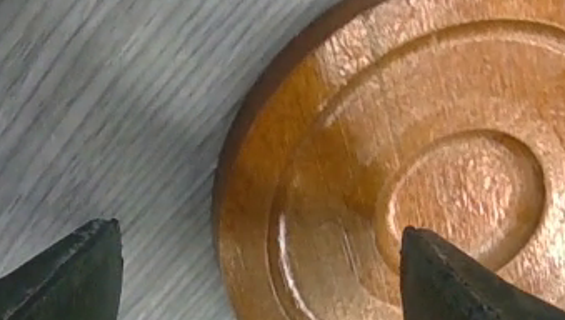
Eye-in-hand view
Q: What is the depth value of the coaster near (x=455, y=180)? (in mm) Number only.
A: 160
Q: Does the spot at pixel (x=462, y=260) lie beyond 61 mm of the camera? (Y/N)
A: Y.
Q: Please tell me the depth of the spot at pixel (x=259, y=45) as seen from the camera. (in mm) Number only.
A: 144
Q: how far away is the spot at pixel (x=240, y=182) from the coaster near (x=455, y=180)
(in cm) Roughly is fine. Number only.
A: 5
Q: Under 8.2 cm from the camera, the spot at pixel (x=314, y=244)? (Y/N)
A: N.
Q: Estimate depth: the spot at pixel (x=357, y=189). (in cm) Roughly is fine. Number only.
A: 15
